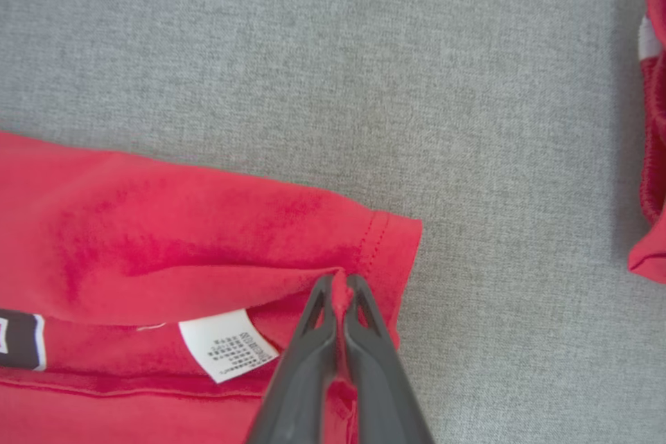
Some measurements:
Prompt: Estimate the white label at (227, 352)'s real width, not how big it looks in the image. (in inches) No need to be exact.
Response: 1

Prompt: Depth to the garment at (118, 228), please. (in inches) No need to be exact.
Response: 5

